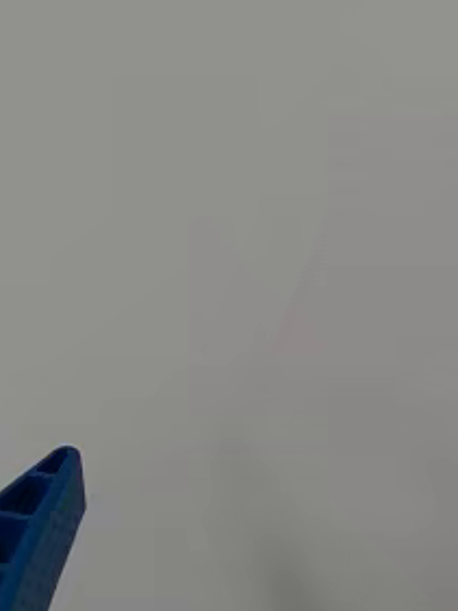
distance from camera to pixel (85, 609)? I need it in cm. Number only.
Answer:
22.9
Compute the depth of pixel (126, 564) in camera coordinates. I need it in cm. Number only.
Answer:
22.4
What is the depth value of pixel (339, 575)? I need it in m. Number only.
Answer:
0.208
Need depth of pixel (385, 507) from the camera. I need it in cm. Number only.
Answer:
20.3
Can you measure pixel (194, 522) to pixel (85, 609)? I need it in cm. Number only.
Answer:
3.9
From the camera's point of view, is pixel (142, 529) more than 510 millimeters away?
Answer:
nope
